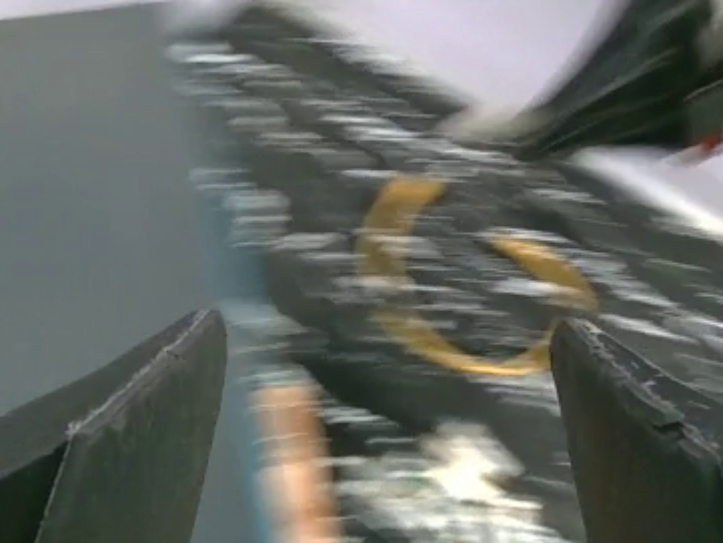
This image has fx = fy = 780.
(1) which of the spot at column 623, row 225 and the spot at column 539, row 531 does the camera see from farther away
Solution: spot at column 623, row 225
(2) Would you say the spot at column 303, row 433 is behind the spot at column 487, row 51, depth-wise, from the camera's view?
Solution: no
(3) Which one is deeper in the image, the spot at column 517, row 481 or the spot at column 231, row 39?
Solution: spot at column 231, row 39
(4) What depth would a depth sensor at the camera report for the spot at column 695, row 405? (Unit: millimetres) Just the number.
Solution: 100
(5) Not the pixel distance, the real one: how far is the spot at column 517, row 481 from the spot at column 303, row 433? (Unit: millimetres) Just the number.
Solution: 178
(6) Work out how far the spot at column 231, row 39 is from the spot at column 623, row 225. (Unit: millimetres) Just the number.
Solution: 482
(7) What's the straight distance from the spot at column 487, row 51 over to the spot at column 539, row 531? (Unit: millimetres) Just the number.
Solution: 517
